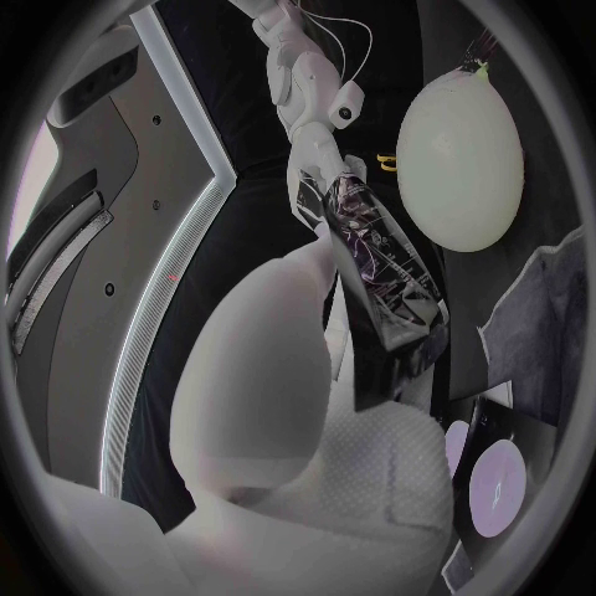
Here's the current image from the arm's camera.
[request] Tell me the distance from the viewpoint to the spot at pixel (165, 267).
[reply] Approximately 1.071 meters.
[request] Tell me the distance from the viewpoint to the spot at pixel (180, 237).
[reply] Approximately 1.128 meters.
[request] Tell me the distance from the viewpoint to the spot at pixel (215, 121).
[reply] Approximately 1.040 meters.
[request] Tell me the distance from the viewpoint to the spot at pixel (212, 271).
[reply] Approximately 1.055 meters.
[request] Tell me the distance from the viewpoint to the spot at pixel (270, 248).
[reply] Approximately 0.931 meters.
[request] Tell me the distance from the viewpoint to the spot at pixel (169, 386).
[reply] Approximately 0.824 meters.
